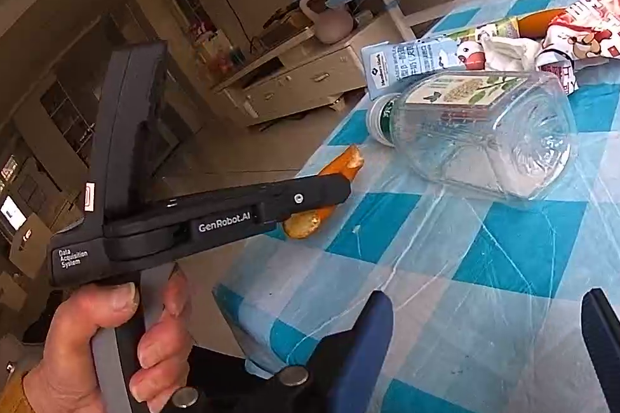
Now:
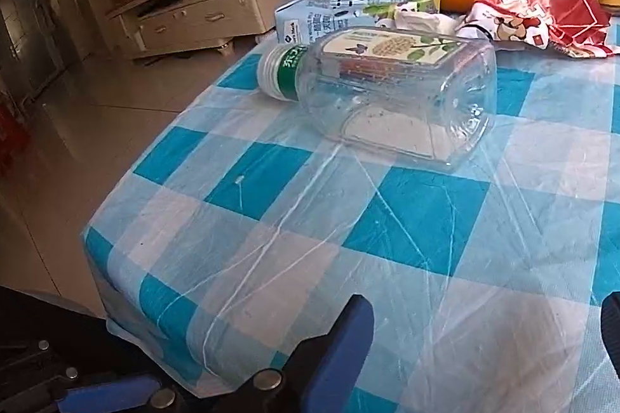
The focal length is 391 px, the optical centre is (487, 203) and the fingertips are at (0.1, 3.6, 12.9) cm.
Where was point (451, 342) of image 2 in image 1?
[551, 360]
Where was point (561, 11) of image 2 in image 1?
out of view
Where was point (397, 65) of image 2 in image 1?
[459, 110]
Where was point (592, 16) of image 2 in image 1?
out of view
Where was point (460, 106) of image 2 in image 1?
[533, 140]
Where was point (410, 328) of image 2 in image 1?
[513, 350]
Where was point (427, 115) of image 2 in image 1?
[499, 154]
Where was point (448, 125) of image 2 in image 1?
[520, 162]
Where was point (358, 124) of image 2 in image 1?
[454, 166]
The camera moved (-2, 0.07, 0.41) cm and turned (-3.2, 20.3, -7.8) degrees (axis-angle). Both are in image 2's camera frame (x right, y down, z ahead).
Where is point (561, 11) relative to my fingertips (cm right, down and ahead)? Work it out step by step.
Match in image 1: out of view, so can't triangulate
Depth by eye ≈ 26.9 cm
Right of the camera ≈ 5.7 cm
Down from the camera ≈ -14.6 cm
From the fingertips = (right, down, depth) - fingertips = (5.7, -14.6, 26.9) - (0.1, 3.6, 12.9) = (5.6, -18.2, 14.0) cm
Between the fingers? no
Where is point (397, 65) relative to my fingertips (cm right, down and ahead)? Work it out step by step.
Match in image 1: (459, 110)
Lens distortion: too large to triangulate
Depth by eye ≈ 16.6 cm
Right of the camera ≈ -4.0 cm
Down from the camera ≈ -6.3 cm
From the fingertips = (right, down, depth) - fingertips = (-4.0, -6.3, 16.6) - (0.1, 3.6, 12.9) = (-4.1, -9.9, 3.7) cm
Between the fingers? no
